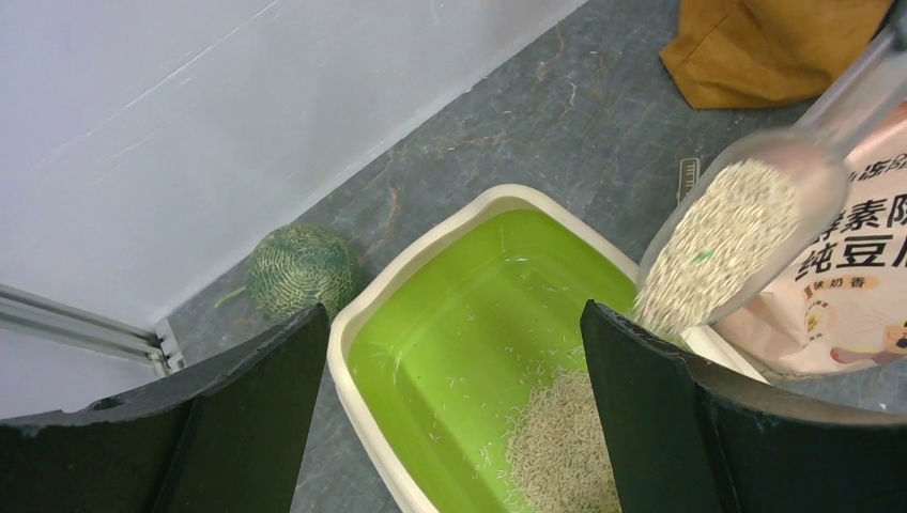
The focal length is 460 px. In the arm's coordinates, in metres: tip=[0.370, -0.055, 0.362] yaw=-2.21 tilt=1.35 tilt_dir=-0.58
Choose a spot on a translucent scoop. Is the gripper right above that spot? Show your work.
Translucent scoop: pixel (808, 149)
Where the gripper would land: (547, 430)
Gap right in the image ≈ 0.153 m
Gap up in the image ≈ 0.091 m
Image right, in the arm's axes = (cos(yaw), sin(yaw)) = (cos(-2.21), sin(-2.21)) = (-0.597, -0.803)
Image up, in the arm's axes = (-sin(yaw), cos(yaw)) = (0.803, -0.597)
Move = gap right × image right + gap up × image up = 0.153 × (-0.597, -0.803) + 0.091 × (0.803, -0.597) = (-0.018, -0.177) m
Target = tip + move = (0.370, -0.055) + (-0.018, -0.177) = (0.352, -0.232) m
Distance to move = √((-0.018)² + (-0.177)²) = 0.178 m
Lined up (within 0.02 m)? 0.178 ≥ 0.02, so no
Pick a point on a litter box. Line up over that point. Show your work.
Litter box: pixel (455, 336)
Where the gripper would land: (547, 430)
Gap right in the image ≈ -0.092 m
Gap up in the image ≈ 0.101 m
Image right, in the arm's axes = (cos(yaw), sin(yaw)) = (cos(-2.21), sin(-2.21)) = (-0.597, -0.803)
Image up, in the arm's axes = (-sin(yaw), cos(yaw)) = (0.803, -0.597)
Move = gap right × image right + gap up × image up = -0.092 × (-0.597, -0.803) + 0.101 × (0.803, -0.597) = (0.136, 0.014) m
Target = tip + move = (0.370, -0.055) + (0.136, 0.014) = (0.506, -0.041) m
Distance to move = √(0.136² + 0.014²) = 0.137 m
Lined up before moving (within 0.02 m)? 0.137 ≥ 0.02, so no
